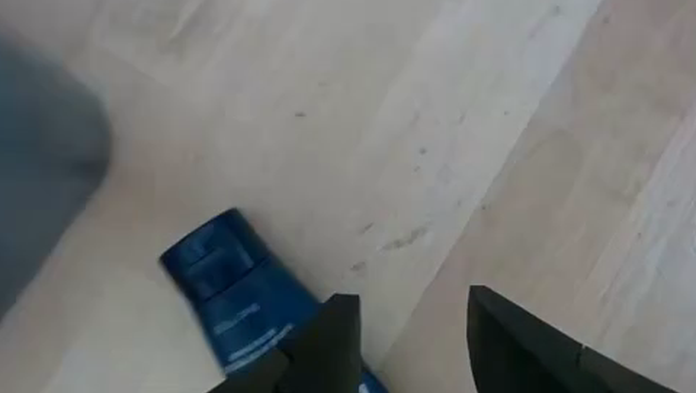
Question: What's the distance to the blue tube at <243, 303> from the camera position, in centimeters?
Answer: approx. 13.7 cm

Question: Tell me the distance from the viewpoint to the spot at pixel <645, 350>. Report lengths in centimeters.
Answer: approx. 16.4 cm

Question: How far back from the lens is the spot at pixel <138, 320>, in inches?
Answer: approx. 6.4 in

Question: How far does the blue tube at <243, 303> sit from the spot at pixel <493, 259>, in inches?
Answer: approx. 3.4 in

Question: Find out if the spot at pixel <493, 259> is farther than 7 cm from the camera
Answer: yep

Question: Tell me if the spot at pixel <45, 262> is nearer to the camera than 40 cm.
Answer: yep

